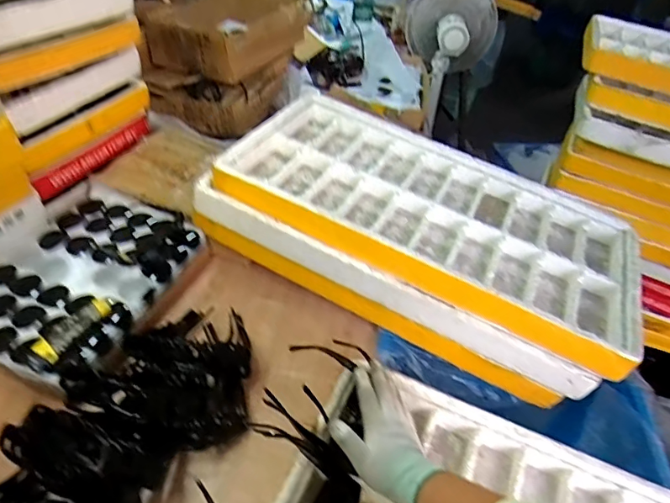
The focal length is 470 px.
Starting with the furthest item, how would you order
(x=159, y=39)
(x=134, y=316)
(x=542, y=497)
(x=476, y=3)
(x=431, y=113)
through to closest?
(x=431, y=113) → (x=476, y=3) → (x=159, y=39) → (x=134, y=316) → (x=542, y=497)

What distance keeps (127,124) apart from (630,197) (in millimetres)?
1325

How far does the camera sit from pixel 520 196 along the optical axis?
948 mm

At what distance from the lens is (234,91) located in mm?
1241

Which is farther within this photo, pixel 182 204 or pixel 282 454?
pixel 182 204

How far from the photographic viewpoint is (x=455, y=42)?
1654 mm

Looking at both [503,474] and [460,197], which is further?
[460,197]

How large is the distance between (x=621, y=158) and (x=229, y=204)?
1.034 meters

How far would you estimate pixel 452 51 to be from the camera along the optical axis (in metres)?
1.696

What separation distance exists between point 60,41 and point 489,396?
3.425 feet

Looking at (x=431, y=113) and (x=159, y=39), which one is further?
(x=431, y=113)

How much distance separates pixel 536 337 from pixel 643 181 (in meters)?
0.825

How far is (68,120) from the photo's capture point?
0.948 m

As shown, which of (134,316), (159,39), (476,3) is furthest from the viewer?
(476,3)

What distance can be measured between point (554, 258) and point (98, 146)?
0.944m

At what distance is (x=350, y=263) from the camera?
763mm

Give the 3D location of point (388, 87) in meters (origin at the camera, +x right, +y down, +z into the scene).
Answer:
(0.178, -0.543, 1.560)

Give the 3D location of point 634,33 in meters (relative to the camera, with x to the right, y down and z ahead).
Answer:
(0.807, -0.588, 1.285)

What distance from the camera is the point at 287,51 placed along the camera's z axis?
1474 millimetres

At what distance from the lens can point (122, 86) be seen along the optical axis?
1.027 m

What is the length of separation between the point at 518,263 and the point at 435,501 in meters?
0.446

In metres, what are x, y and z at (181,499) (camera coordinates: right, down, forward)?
(-0.212, 0.341, 0.644)

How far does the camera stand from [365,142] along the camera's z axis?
101.2 cm
